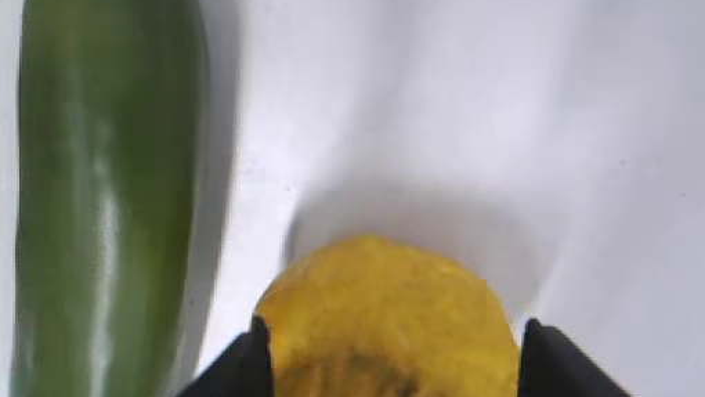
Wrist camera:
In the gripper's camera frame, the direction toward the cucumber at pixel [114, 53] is up.
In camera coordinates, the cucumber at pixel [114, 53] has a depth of 13.8 cm.
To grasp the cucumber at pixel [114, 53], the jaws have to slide left.
